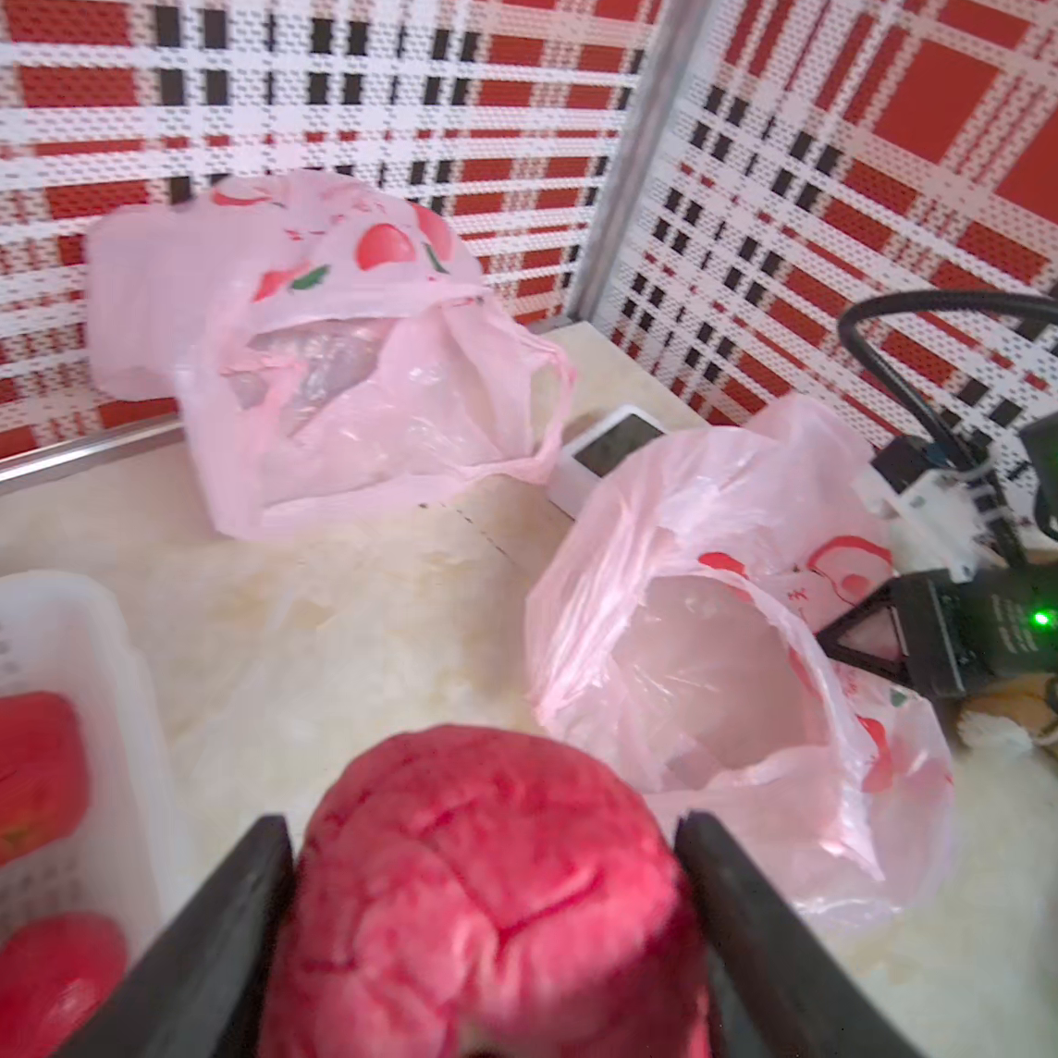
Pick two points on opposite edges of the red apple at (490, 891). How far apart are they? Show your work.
Actual size ≈ 4.9 cm
Edge pixels: (297, 891), (689, 891)
Size in pixels = 689 − 297 = 392 px
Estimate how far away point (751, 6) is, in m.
0.612
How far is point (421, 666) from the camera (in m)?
0.448
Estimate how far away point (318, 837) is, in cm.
8.1
